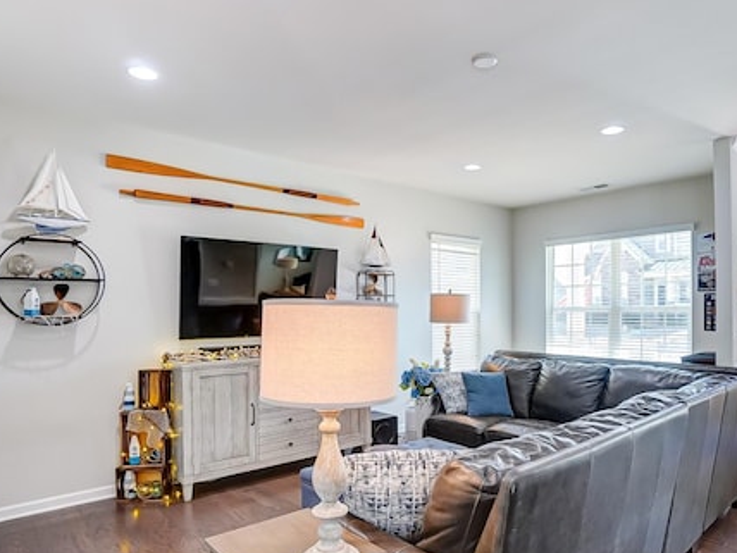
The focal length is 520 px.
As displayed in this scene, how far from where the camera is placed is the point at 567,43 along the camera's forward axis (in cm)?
262

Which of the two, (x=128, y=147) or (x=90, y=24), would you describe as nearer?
(x=90, y=24)

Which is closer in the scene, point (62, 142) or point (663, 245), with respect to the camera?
point (62, 142)

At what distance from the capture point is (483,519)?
1460 mm

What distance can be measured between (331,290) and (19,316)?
2359 mm

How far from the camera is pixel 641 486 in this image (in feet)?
6.07

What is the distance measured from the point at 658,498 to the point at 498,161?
11.0ft

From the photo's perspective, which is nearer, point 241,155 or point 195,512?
point 195,512

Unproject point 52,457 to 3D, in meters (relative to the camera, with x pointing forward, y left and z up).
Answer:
(3.65, 2.10, -1.22)

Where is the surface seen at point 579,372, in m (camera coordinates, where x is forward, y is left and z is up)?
(4.06, -1.71, -0.78)

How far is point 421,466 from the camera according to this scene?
1727 mm

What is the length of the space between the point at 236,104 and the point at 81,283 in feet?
5.36

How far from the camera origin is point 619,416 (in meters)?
1.96

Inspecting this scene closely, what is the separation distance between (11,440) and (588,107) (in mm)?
4326

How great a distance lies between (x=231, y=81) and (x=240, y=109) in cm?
44

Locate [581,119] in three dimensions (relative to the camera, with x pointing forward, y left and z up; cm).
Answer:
(365, -151, 110)

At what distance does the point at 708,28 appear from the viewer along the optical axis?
95.1 inches

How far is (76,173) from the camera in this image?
3845mm

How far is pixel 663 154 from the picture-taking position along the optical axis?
4.44 m

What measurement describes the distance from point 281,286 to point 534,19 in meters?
2.97

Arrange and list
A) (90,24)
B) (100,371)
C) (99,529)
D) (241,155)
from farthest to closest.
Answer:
(241,155) → (100,371) → (99,529) → (90,24)

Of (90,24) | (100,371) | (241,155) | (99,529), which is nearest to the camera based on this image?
(90,24)

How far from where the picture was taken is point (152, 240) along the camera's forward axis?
13.5 feet
